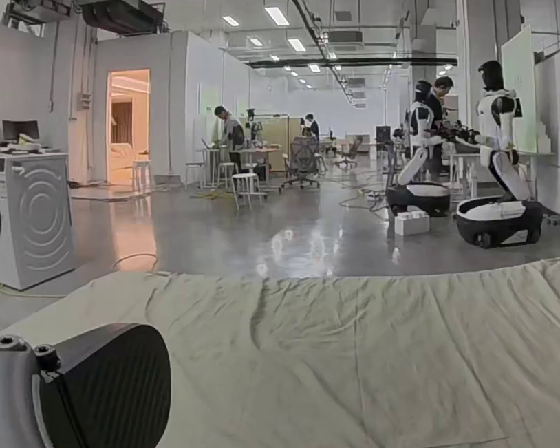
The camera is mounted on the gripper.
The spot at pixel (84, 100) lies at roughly 7.06 meters from the camera.
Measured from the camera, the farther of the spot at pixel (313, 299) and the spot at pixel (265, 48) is the spot at pixel (265, 48).
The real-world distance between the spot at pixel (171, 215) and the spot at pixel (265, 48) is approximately 4.34 meters.
